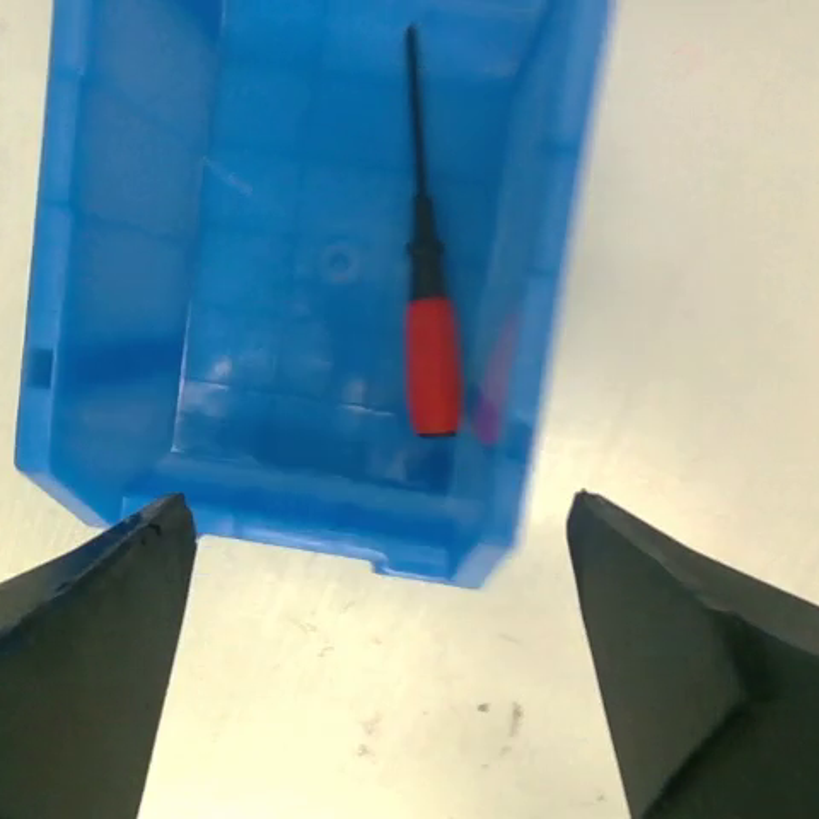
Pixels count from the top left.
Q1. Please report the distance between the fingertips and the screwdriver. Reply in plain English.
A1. Approximately 6.4 inches.

